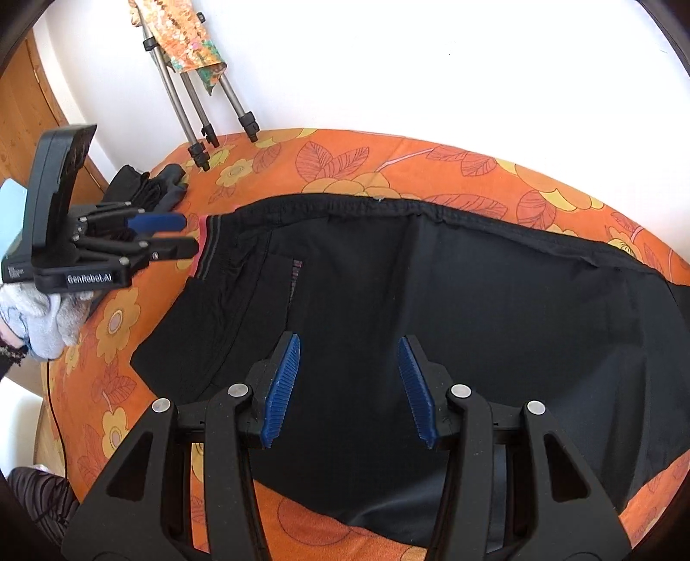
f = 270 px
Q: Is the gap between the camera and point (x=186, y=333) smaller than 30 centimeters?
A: Yes.
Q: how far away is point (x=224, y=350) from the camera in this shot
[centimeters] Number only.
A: 16.9
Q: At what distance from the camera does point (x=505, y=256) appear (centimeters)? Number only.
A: 18.1
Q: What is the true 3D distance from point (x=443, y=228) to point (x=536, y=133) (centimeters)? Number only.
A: 17.6
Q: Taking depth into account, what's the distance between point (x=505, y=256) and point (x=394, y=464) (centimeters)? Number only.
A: 16.5
